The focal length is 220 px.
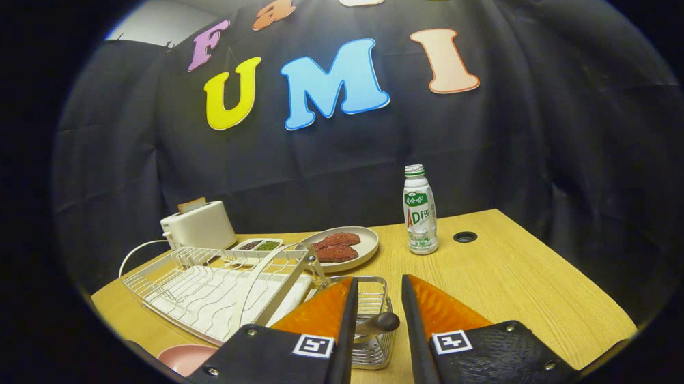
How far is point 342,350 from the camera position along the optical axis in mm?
67

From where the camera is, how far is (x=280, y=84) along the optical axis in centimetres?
67.0

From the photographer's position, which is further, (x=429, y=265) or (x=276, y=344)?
(x=429, y=265)

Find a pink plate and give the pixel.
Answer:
(185,356)

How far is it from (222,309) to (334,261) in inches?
10.28

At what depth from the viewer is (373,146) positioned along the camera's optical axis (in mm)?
627

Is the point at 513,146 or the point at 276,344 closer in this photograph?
the point at 276,344

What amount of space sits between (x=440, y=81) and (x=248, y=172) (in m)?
0.717

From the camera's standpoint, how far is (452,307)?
0.088 m

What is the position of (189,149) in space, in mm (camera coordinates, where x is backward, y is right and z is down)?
(-807, -689, -207)

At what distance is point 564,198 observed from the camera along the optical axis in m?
0.439

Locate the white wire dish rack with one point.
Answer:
(207, 287)

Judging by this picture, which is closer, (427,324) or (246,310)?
(427,324)

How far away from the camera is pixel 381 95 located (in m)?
0.592

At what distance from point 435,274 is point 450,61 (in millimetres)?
675

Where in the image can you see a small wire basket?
(373, 346)

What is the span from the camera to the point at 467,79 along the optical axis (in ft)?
1.681

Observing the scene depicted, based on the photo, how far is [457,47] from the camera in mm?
496

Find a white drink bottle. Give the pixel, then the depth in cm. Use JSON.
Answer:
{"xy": [421, 211], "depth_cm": 39.2}

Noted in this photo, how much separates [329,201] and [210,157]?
0.538 meters

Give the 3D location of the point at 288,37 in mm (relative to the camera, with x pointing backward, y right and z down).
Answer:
(-636, -239, -667)

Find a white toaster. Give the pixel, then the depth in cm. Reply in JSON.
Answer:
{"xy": [197, 225], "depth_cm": 52.8}

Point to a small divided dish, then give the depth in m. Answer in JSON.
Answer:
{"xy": [260, 245], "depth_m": 0.605}
